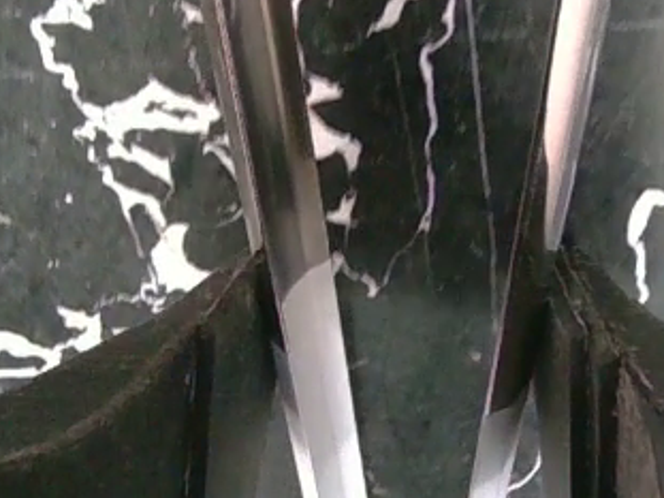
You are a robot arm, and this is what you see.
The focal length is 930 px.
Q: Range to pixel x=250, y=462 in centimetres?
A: 13.1 centimetres
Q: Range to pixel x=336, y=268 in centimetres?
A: 15.7 centimetres
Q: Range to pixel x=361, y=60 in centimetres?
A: 13.4 centimetres
